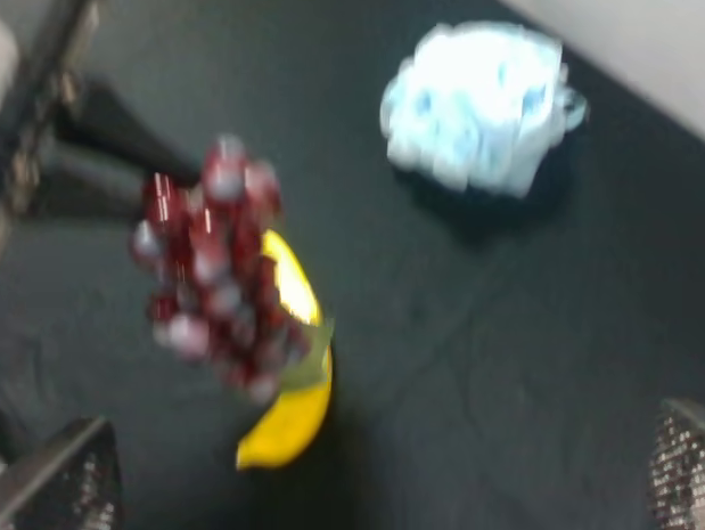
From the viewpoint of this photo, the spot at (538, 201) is 59.1 cm away.
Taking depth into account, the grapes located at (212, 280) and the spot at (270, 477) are 24.8 cm apart.
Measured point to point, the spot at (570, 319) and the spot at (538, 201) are 10.8 cm apart.
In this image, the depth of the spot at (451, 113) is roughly 49.8 cm.
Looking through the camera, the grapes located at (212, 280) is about 29.5 cm away.
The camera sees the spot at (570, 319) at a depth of 54.7 cm.
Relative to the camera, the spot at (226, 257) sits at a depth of 29.5 cm.
